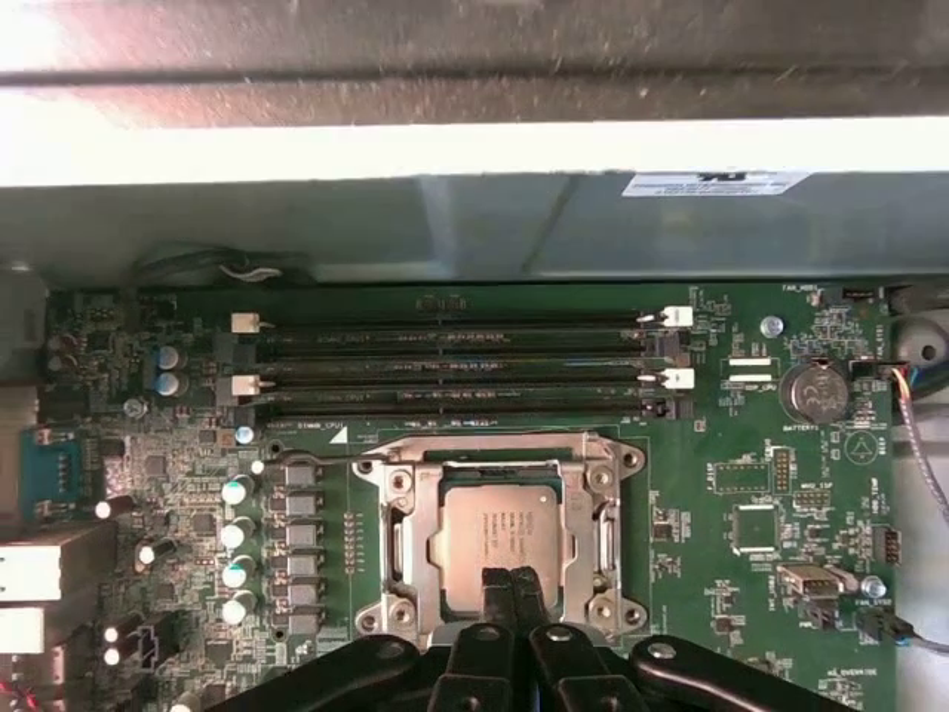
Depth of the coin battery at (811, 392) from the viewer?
about 20.3 centimeters

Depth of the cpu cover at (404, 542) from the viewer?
about 20.0 centimeters

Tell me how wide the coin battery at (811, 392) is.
about 2.3 centimeters

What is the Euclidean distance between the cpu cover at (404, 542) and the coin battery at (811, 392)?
about 15.1 centimeters

